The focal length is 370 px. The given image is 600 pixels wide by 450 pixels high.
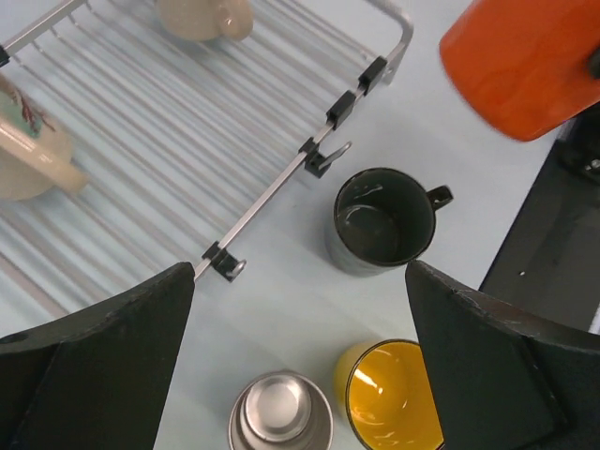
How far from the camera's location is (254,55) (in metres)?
0.449

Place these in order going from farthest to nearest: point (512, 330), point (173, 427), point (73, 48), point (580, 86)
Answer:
point (73, 48) → point (173, 427) → point (580, 86) → point (512, 330)

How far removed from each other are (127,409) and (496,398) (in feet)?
0.306

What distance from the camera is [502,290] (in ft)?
1.295

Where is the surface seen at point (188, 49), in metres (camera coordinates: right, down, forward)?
(-0.139, -0.217, 0.443)

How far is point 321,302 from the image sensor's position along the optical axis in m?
0.374

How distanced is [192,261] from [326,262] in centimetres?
13.8

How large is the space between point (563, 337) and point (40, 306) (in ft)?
1.365

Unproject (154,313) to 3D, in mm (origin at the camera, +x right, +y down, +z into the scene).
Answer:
(-48, 28, 117)

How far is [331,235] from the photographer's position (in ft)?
1.122

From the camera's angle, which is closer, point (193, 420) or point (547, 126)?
point (547, 126)

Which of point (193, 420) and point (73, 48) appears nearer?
point (193, 420)

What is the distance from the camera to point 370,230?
0.392 meters

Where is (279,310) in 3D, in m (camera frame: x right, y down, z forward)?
(-0.024, 0.083, 0.368)

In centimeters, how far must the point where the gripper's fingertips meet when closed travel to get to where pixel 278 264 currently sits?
23.3

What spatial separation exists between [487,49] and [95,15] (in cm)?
46.6

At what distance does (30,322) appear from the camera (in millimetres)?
343

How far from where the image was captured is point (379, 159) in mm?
425

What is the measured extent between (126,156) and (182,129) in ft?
0.220

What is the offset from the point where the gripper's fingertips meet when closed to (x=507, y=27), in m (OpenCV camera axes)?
(0.098, -0.112, 0.021)

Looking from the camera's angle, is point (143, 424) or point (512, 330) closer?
point (512, 330)

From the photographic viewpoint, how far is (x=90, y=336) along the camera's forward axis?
85 mm

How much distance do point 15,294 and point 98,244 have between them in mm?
87

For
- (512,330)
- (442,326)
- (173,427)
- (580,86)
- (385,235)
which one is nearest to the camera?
(512,330)

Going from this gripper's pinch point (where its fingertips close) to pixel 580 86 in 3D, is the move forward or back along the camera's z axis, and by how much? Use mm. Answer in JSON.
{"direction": "forward", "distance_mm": 22}

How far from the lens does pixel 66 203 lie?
37.7cm

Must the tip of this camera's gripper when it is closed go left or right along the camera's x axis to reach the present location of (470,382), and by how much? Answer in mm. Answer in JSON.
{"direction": "right", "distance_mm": 42}
